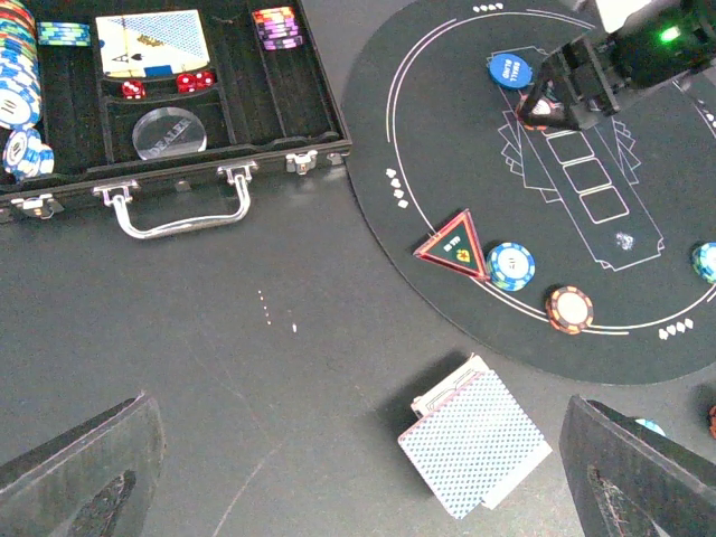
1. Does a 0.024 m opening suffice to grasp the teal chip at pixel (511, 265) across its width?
nope
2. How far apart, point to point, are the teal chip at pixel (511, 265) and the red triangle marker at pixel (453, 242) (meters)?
approx. 0.054 m
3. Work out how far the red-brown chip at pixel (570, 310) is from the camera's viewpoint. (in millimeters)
approx. 381 mm
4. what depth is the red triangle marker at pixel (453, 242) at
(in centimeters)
approx. 39.3 cm
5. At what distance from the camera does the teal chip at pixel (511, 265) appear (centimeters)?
approx. 38.4 cm
